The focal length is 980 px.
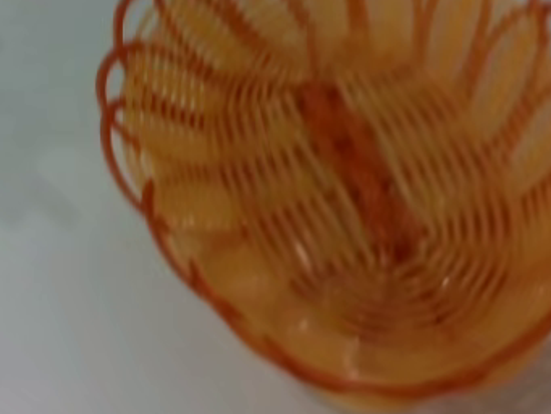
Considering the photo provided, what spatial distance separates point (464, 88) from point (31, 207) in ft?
0.528

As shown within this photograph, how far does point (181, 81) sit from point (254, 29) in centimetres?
3.5

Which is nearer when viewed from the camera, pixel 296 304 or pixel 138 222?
pixel 296 304

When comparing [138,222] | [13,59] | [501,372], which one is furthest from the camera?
[13,59]

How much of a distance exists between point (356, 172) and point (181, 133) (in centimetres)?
5.8

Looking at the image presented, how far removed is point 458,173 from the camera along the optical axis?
304mm

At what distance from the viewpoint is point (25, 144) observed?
0.377 meters

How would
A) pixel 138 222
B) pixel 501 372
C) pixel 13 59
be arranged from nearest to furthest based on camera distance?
pixel 501 372 < pixel 138 222 < pixel 13 59

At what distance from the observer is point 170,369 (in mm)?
312

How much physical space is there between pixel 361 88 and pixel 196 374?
0.108m

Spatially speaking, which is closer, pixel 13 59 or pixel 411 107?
pixel 411 107

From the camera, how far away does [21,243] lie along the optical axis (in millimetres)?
349

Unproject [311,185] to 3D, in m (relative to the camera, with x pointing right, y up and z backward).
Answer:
(0.011, 0.007, -0.314)

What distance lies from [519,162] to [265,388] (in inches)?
4.07

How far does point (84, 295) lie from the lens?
1.092ft

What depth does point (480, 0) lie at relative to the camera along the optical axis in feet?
1.036

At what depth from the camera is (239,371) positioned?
1.010ft

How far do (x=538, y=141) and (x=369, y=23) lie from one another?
76 millimetres

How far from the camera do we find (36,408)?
313 mm

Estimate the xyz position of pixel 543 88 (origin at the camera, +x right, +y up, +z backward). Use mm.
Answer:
(82, 36, -298)

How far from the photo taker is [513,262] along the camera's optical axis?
0.288 metres

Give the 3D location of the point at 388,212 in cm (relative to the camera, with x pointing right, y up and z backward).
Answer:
(3.5, -0.2, -30.3)
